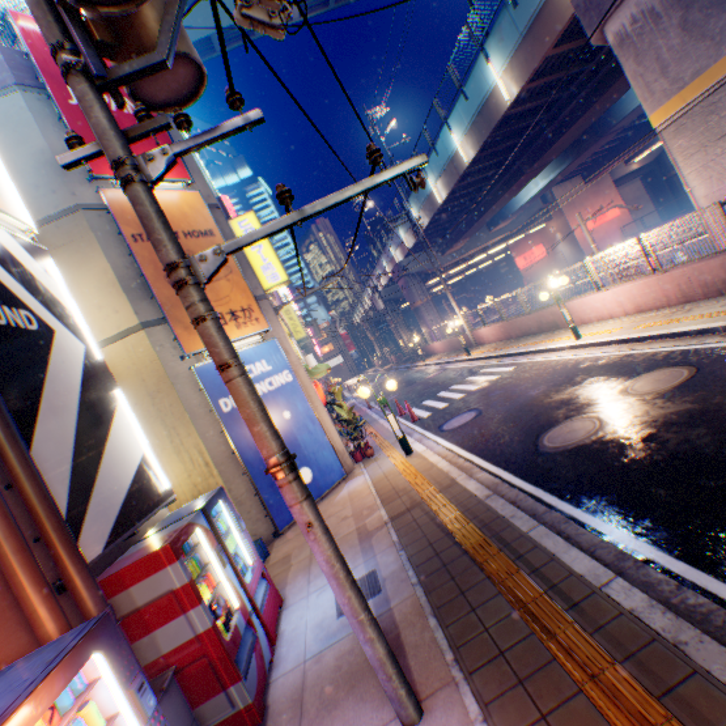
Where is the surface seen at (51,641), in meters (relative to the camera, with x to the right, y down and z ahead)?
(-2.19, 1.96, 3.05)

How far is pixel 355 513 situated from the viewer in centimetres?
888

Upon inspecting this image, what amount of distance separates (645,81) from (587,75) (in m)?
7.67

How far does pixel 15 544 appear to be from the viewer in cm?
334

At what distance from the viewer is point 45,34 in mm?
3392

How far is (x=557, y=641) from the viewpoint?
11.5ft

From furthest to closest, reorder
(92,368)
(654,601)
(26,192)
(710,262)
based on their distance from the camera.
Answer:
1. (710,262)
2. (26,192)
3. (92,368)
4. (654,601)

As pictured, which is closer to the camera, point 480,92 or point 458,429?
point 458,429

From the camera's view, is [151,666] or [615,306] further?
[615,306]

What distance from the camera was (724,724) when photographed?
243 centimetres

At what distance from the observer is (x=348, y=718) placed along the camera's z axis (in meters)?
3.88

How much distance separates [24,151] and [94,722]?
11.2m

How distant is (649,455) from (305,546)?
6.30m

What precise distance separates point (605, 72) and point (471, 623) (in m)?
20.0

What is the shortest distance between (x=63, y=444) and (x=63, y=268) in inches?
255

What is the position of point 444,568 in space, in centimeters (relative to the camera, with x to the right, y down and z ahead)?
(103, 259, 533)

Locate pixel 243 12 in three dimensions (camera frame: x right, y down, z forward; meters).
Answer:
(-1.10, -3.27, 3.85)

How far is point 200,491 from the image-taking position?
374 inches

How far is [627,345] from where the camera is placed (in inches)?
438

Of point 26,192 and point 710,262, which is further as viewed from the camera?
point 710,262

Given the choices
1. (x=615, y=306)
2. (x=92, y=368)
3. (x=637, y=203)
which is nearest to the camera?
(x=92, y=368)

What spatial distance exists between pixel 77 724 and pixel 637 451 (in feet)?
22.0

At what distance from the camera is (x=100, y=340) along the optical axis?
9405mm
